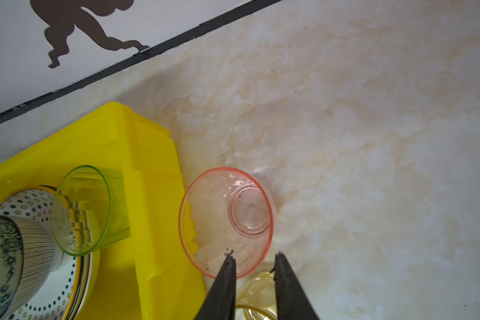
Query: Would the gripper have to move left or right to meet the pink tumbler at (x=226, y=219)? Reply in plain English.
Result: The pink tumbler at (x=226, y=219) is positioned to the gripper's left.
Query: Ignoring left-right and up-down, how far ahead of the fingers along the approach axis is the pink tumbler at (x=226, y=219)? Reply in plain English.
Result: The axial distance from the jaws to the pink tumbler at (x=226, y=219) is 12.5 centimetres.
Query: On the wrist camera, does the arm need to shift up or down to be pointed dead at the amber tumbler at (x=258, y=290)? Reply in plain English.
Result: To be aimed dead at the amber tumbler at (x=258, y=290), I should move in my camera view down.
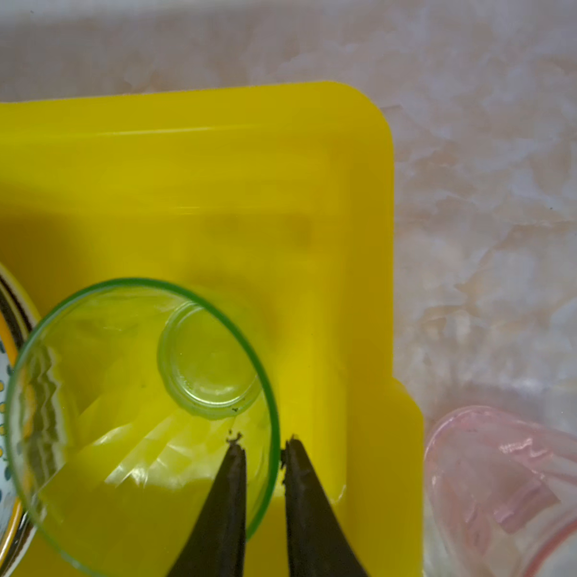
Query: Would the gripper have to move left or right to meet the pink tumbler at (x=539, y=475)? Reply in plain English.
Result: The pink tumbler at (x=539, y=475) is positioned to the gripper's right.
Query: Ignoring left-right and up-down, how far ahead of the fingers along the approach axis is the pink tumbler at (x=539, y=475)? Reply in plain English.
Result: The axial distance from the jaws to the pink tumbler at (x=539, y=475) is 4.5 centimetres.
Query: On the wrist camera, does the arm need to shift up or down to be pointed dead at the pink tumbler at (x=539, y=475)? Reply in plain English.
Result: To be aimed dead at the pink tumbler at (x=539, y=475), I should move in my camera view down.
